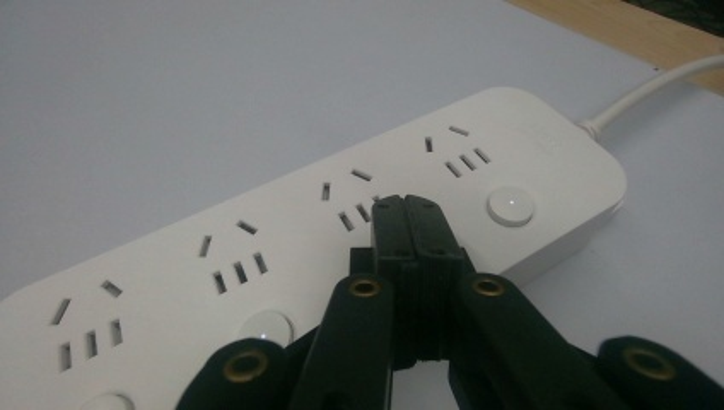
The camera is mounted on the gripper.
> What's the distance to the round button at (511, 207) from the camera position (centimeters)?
Roughly 11.9 centimeters
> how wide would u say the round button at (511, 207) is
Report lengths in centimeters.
Roughly 1.5 centimeters
